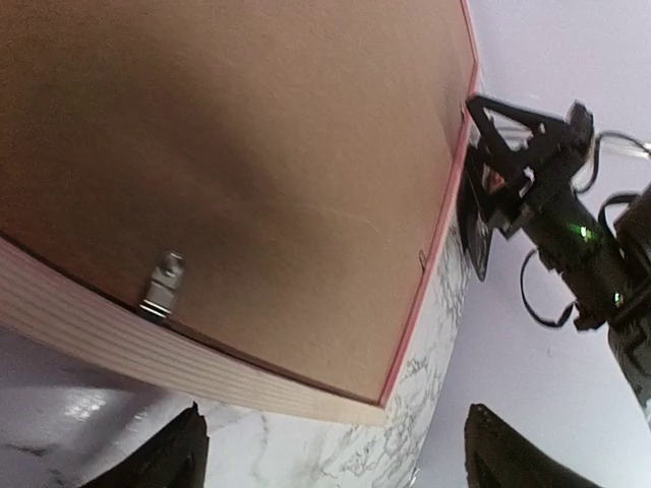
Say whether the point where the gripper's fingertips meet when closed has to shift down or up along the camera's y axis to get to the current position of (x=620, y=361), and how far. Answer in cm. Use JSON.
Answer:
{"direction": "down", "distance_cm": 3.6}

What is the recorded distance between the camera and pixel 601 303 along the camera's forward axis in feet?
0.70

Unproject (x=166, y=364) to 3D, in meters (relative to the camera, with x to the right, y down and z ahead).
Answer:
(-0.049, 0.033, 0.089)

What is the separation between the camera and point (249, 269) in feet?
0.38

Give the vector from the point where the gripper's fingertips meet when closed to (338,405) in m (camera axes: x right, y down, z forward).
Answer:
(0.003, 0.036, 0.091)

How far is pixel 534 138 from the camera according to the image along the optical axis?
0.679ft

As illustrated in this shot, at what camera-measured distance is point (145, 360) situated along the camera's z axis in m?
0.08

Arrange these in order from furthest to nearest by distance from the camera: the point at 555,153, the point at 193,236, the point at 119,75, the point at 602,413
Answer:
the point at 602,413 → the point at 555,153 → the point at 193,236 → the point at 119,75

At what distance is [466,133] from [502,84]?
36.1 centimetres

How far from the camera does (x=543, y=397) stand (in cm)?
48.7

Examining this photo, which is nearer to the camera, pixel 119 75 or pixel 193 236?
pixel 119 75

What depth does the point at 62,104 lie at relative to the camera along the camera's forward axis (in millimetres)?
56

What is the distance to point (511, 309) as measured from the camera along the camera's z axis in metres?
0.56

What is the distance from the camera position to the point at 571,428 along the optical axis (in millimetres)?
445

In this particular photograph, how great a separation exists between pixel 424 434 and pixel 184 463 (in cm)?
51.0

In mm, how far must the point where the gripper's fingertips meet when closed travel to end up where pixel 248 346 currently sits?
45

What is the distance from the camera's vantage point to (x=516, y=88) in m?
0.55

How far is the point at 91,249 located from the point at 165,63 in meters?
0.05

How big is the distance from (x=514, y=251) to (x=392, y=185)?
1.669 feet

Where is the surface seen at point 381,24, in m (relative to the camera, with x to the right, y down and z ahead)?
(0.028, -0.129, 0.165)

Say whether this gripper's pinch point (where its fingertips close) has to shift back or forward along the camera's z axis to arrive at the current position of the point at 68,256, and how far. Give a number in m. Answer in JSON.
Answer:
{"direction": "back", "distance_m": 0.028}

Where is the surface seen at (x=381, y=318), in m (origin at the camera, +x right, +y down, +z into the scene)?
(0.032, 0.043, 0.216)

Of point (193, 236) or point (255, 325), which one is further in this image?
point (255, 325)

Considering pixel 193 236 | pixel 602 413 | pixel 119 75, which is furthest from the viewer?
pixel 602 413

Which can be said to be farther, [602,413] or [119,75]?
[602,413]

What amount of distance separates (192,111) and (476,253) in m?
0.48

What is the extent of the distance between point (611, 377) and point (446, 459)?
1.108 ft
